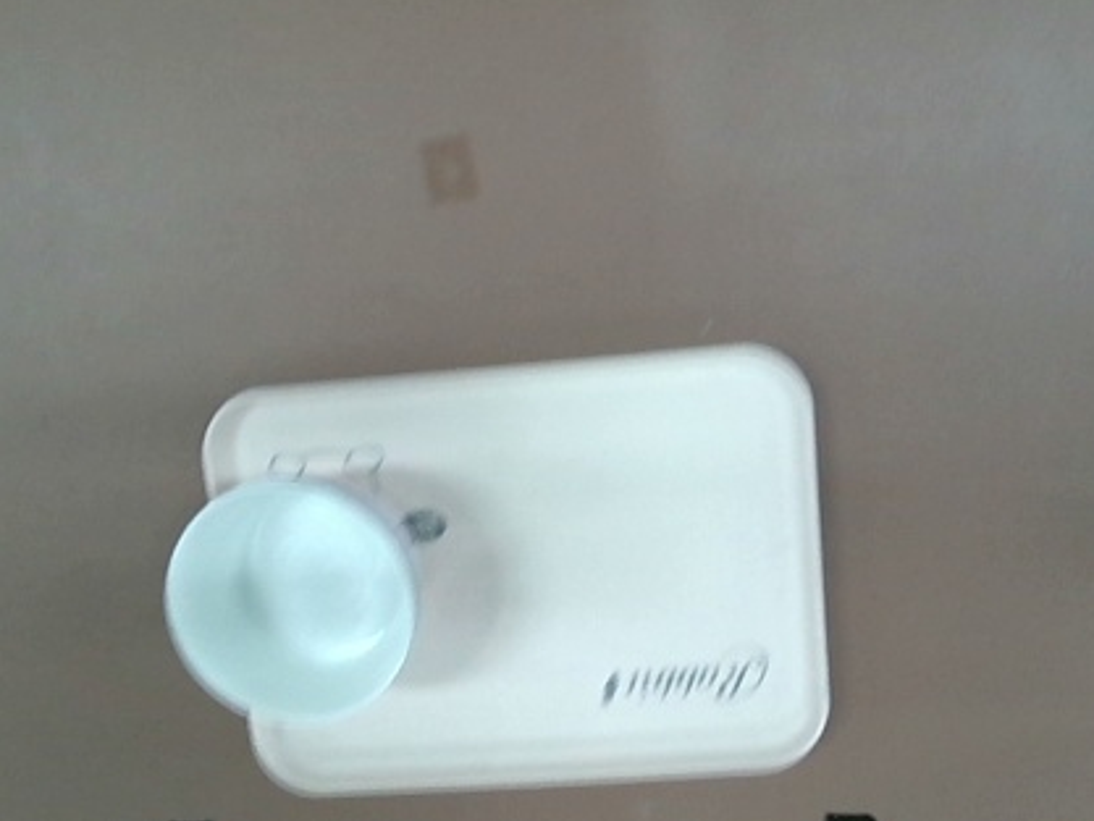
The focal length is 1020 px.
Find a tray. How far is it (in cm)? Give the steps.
Pixel: (636, 575)
Opposite edges: (504, 367), (529, 786)
Size in pixels = sqrt((529 - 504)^2 + (786 - 367)^2) = 420 px
Real size: about 22.6 cm
Depth = focal length * real size / size in pixels = 1020 * 22.6 / 420 = 54.9 cm
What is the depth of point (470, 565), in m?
0.526
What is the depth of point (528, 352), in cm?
50.3
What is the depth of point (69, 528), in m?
0.538
